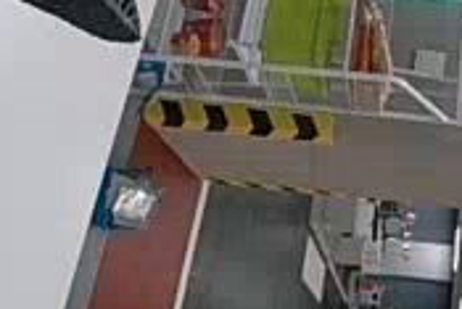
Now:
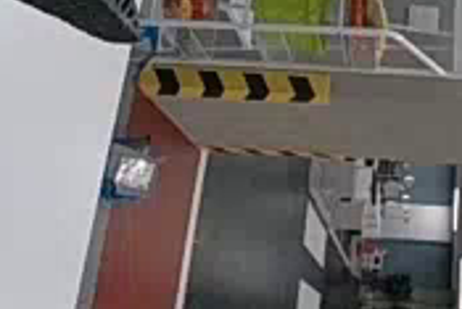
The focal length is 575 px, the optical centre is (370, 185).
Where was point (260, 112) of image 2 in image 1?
[263, 148]
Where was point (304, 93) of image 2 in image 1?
[308, 132]
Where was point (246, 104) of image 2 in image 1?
[250, 139]
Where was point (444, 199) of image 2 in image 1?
[446, 238]
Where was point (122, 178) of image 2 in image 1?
[120, 208]
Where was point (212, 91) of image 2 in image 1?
[216, 125]
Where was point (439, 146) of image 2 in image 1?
[443, 191]
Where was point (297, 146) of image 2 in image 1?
[299, 183]
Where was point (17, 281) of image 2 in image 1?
out of view
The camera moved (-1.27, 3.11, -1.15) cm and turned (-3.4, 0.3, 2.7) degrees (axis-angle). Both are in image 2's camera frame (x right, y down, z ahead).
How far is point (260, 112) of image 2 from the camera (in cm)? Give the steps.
Match in image 1: (263, 148)
Lens distortion: small
Corrected for the turn = (263, 148) rotated by (3.4, -0.3, -2.7) degrees = (257, 119)
Parallax in y = 119 - 112 = 7 px, too small to triangulate
Estimated depth ~ 259.1 cm
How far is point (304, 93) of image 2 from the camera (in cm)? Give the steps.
Match in image 1: (308, 132)
Lens distortion: small
Corrected for the turn = (308, 132) rotated by (3.4, -0.3, -2.7) degrees = (301, 100)
Parallax in y = 100 - 93 = 7 px, too small to triangulate
Estimated depth ~ 236.6 cm
